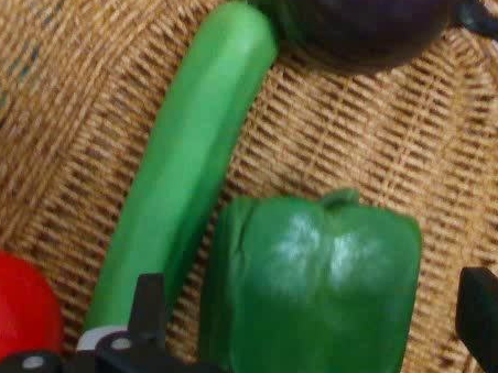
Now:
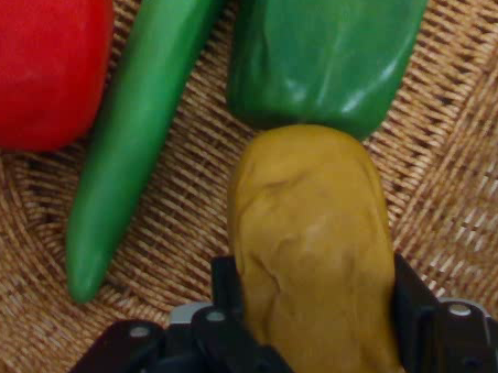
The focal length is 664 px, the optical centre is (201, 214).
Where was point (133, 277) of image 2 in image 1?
out of view
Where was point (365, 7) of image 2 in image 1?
[343, 305]
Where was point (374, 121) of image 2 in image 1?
out of view
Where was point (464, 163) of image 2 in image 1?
out of view
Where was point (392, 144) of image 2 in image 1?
out of view
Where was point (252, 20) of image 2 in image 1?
[216, 318]
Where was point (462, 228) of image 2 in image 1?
out of view
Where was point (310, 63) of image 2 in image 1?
[286, 369]
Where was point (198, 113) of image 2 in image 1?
out of view
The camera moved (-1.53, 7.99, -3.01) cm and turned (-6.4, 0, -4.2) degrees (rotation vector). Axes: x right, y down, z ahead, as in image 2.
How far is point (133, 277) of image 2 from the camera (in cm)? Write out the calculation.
Match in image 1: out of view, so can't triangulate
Depth: about 29.7 cm
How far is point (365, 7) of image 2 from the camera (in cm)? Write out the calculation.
Match in image 1: (343, 305)
Lens distortion: small
Without the rotation = (343, 305) rotated by (6.4, 0, 4.2) degrees = (337, 240)
Shift in y = 240 - 7 = 233 px
Pixels from centre = 240 - 214 = 26 px
Depth = (focal length * move down - pixels from centre * move ahead) / shift = (664 * 7.99 - 26 * (-3.01)) / 233 = (5305.36 - (-78.26)) / 233 = 5383.62 / 233 = 23.1 cm
